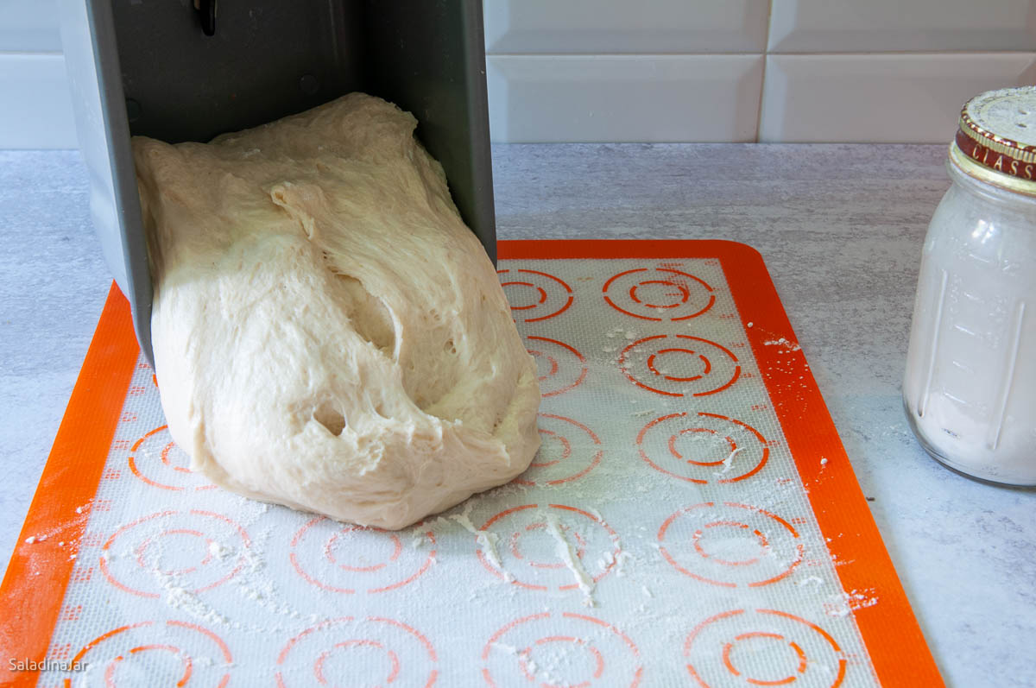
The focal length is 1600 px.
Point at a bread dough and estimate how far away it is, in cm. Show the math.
Location: (331, 320)
Edges: (213, 140), (452, 503)
Apparent span = √((452 - 213)² + (503 - 140)²) = 435 px
Real span ≈ 17.0 cm
Distance = focal length × real span / apparent span = 1600 × 17.0 / 435 = 62.5 cm
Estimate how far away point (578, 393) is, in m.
0.692
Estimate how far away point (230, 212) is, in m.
0.649
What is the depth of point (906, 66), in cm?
89.6
